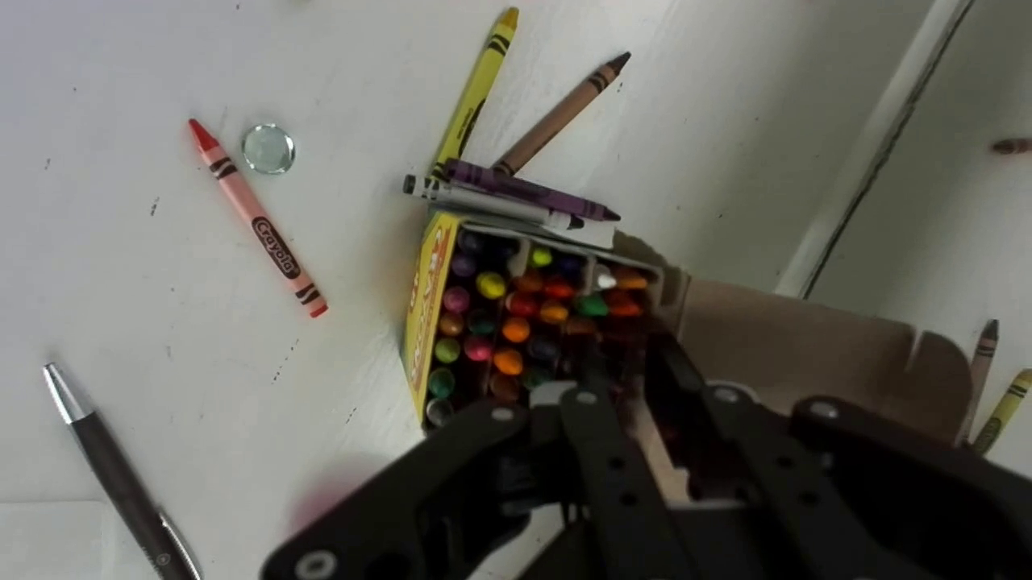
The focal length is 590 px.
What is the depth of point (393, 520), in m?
0.09
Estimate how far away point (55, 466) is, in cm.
24.7
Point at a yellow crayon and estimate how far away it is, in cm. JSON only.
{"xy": [488, 63], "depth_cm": 25.3}
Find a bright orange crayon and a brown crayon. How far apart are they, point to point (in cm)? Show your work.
Bright orange crayon: pixel (235, 186), depth ≈ 23.7 cm
Brown crayon: pixel (589, 89), depth ≈ 26.8 cm
Offset across the image ≈ 15.4 cm
Depth offset = 26.8 − 23.7 = 3.1 cm
Total distance = √(offset across the image² + depth offset²) = √(15.4² + 3.1²) = 15.7 cm
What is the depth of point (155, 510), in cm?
26.0
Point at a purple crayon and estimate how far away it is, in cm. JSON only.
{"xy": [471, 176], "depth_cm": 25.2}
